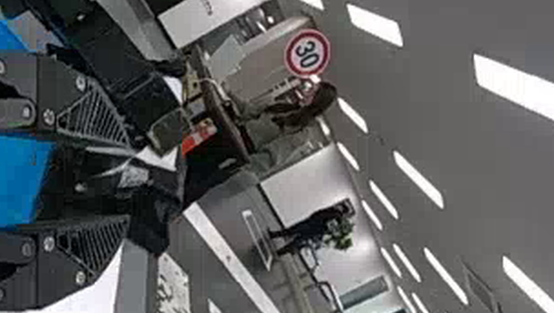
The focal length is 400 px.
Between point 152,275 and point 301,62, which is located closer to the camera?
point 152,275

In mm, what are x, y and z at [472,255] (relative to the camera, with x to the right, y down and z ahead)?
(2560, 1308, 5254)

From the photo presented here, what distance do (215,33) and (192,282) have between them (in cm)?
595.2

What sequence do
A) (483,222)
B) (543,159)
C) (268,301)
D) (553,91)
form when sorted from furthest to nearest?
(268,301), (483,222), (543,159), (553,91)

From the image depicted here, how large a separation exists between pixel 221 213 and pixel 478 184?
3.071m

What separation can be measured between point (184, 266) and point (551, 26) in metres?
2.840

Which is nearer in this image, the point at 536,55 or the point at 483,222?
the point at 536,55

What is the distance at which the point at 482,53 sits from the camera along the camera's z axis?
9.639 feet

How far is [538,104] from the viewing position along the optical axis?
2.608 metres

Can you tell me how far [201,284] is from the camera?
319.8 cm

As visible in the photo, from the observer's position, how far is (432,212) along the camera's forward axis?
19.548 ft

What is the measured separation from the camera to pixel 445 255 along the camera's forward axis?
642.7 cm

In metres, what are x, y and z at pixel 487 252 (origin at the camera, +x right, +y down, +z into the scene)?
(2.460, 1.127, 4.707)

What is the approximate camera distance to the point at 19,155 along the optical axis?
0.532m

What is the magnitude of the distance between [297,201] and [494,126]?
6556mm

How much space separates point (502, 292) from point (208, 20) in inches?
260.70

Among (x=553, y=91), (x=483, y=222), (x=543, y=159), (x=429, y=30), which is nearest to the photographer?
(x=553, y=91)

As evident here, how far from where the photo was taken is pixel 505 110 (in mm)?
3047

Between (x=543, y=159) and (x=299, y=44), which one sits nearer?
(x=543, y=159)

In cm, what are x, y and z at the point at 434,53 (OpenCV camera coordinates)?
(138.7, -90.8, 363.1)

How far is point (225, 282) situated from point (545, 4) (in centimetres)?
325.7

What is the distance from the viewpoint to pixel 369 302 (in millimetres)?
10744

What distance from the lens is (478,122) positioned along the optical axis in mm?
3521
